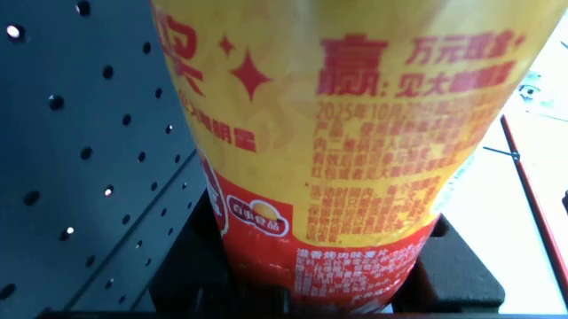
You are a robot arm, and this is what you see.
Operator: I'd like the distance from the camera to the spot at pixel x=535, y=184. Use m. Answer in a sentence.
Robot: The range from the camera to the spot at pixel x=535, y=184 is 0.31 m.
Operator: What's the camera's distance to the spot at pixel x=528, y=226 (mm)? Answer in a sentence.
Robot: The range from the camera to the spot at pixel x=528, y=226 is 266 mm.
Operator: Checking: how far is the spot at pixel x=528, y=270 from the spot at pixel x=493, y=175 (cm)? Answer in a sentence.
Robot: The estimated distance from the spot at pixel x=493, y=175 to the spot at pixel x=528, y=270 is 11 cm.
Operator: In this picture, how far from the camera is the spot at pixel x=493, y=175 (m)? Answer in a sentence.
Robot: Relative to the camera, the spot at pixel x=493, y=175 sits at a depth of 0.31 m.
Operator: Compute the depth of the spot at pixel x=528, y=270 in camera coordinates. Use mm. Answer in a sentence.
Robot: The distance between the lens and the spot at pixel x=528, y=270 is 236 mm.
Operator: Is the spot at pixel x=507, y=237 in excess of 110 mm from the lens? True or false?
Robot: true
